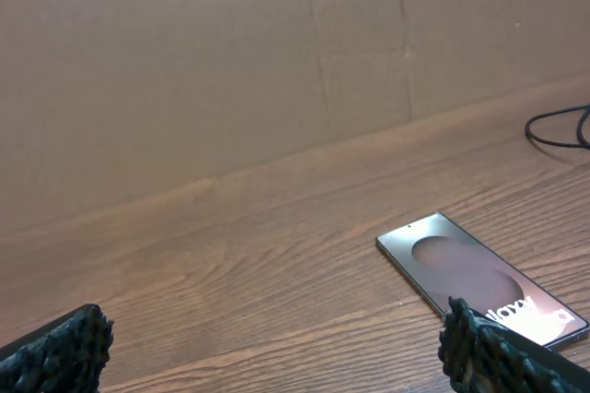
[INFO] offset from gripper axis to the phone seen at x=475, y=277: right 16.2 cm / down 11.6 cm
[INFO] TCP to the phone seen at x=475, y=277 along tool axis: 16.2 cm
